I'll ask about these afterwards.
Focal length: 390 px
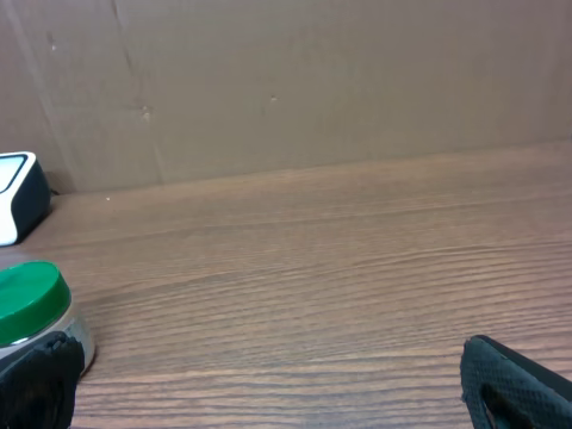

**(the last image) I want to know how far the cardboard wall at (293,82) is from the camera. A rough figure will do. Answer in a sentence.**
The cardboard wall at (293,82) lies at roughly 563 mm from the camera.

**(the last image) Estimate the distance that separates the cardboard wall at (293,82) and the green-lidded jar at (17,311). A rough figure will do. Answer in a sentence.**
The green-lidded jar at (17,311) lies at a distance from the cardboard wall at (293,82) of about 446 mm.

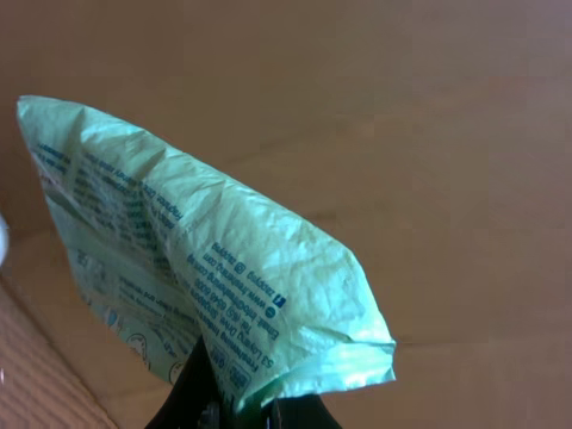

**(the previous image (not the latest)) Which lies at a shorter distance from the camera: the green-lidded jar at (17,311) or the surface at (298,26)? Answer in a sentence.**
Measured from the camera, the closer of the green-lidded jar at (17,311) and the surface at (298,26) is the green-lidded jar at (17,311).

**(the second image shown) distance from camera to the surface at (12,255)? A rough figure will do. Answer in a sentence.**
Looking through the camera, the surface at (12,255) is about 258 mm away.

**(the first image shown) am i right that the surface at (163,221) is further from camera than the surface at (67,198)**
no

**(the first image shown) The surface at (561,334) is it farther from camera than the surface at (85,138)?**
no

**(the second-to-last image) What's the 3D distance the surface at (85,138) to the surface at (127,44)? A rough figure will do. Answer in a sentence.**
Going straight from the surface at (85,138) to the surface at (127,44) covers 162 mm.

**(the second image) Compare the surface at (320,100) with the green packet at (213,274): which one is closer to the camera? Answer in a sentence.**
Between the green packet at (213,274) and the surface at (320,100), the nearer to the camera turns out to be the green packet at (213,274).

